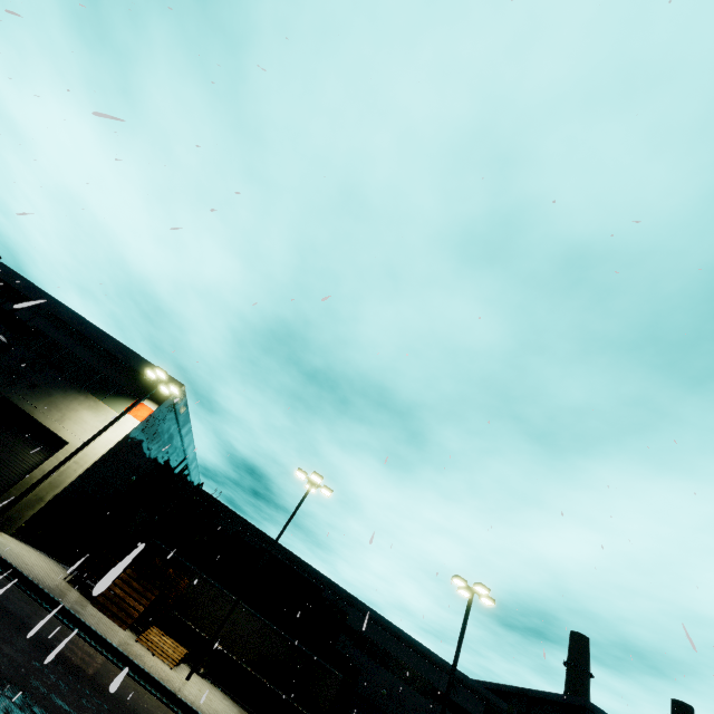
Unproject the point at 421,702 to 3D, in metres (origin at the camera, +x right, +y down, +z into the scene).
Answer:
(6.29, 33.88, 35.03)

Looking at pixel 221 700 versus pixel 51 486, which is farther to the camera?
pixel 51 486

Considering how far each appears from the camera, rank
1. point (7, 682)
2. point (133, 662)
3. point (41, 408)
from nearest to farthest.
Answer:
point (7, 682)
point (133, 662)
point (41, 408)

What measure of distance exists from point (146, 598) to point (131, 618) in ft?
3.40

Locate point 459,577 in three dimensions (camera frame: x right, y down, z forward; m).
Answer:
(5.67, 12.24, 19.83)

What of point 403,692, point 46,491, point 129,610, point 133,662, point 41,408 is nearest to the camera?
point 133,662

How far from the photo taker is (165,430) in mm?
25875

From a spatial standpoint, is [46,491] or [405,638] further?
[405,638]

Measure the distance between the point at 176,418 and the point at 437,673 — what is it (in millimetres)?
36920

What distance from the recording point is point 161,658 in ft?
47.6

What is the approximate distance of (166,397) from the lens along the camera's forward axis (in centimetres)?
2330

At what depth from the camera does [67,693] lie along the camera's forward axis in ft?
23.1

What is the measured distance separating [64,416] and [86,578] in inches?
372

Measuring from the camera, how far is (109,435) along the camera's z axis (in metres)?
21.0

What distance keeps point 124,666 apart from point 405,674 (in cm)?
3556

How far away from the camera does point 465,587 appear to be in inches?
806

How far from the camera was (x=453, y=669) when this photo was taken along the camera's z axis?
57.2 feet

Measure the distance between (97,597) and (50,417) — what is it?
35.6ft

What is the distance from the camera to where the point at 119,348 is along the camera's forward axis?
24.4 m

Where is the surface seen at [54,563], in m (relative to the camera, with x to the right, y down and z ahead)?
(-16.15, 11.03, 19.03)

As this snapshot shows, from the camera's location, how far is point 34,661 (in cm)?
734

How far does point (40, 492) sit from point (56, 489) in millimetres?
640
